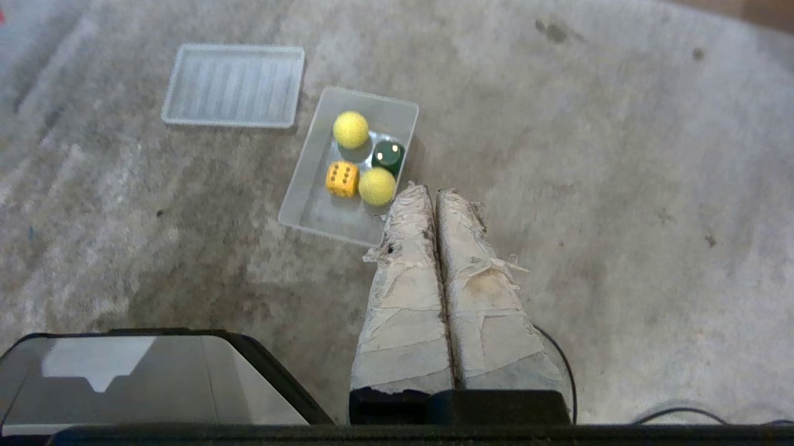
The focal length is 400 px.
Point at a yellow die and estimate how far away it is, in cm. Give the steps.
Location: (343, 171)
Edges: (338, 195), (345, 161)
Span in pixels = sqrt((345 - 338)^2 + (195 - 161)^2) = 35 px
Actual span ≈ 6.0 cm
Distance from the camera = focal length * actual span / span in pixels = 400 * 6.0 / 35 = 68.6 cm
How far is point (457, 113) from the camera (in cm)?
78.0
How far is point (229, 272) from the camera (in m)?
0.72
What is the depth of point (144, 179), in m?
0.78
